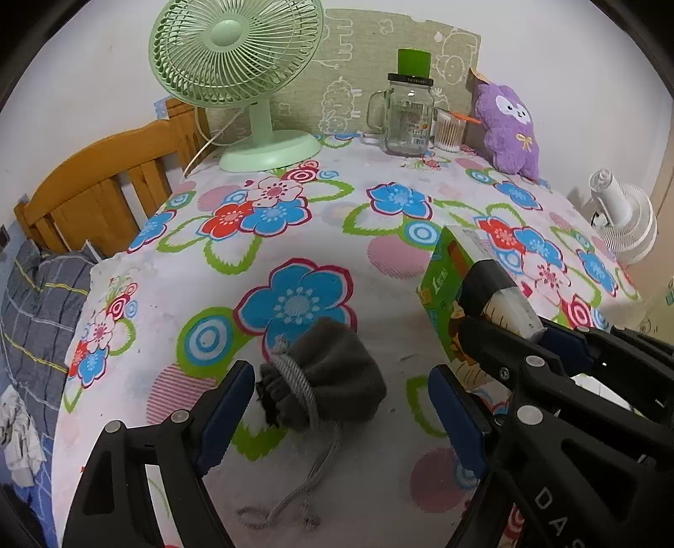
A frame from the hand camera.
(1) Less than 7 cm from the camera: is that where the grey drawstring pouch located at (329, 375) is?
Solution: No.
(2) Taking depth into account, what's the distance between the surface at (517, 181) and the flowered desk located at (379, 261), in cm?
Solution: 36.6
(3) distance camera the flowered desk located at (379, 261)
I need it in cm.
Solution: 20.5
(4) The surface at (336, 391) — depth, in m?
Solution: 0.108
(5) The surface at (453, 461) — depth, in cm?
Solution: 10.9
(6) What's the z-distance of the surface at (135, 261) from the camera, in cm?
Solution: 21.3
